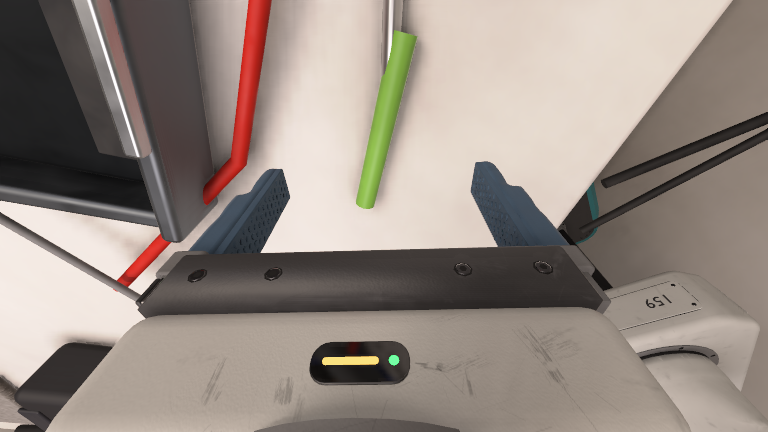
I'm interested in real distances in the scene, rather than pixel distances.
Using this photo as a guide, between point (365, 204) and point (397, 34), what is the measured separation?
14.4 centimetres

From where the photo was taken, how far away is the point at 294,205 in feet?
0.97

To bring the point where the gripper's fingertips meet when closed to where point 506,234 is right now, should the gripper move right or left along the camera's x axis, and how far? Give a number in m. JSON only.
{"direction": "right", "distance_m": 0.055}

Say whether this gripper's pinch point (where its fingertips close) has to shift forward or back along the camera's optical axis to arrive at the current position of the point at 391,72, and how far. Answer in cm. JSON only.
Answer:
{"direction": "forward", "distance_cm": 4.1}

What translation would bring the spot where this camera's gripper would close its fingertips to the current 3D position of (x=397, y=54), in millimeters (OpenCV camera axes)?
(13, -95, 34)

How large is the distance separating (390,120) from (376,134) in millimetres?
17

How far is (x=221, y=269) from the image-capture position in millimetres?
75

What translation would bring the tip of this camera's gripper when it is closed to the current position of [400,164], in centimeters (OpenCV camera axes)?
(1.9, -2.9, 10.5)

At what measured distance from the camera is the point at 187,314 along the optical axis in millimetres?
66

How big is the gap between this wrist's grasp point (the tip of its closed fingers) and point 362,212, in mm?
142

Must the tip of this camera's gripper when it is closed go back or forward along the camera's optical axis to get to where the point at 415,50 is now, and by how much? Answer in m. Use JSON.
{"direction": "forward", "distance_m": 0.049}

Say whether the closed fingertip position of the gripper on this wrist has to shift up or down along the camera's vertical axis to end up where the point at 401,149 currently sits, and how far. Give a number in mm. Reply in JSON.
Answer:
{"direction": "up", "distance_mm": 42}

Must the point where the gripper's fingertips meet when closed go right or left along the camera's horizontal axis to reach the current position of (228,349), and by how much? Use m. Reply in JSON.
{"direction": "left", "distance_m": 0.029}

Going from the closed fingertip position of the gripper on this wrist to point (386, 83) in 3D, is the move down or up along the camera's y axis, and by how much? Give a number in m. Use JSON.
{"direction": "up", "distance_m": 0.080}

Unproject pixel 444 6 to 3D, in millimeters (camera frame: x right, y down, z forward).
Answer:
(44, -151, 196)

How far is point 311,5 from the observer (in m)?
0.20

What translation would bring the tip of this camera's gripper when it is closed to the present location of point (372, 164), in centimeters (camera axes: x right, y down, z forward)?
(-0.7, -2.5, 8.4)

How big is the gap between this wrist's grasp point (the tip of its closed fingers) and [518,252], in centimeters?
10.1

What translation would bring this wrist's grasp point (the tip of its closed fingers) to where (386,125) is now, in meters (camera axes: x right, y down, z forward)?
(0.005, -0.054, 0.064)
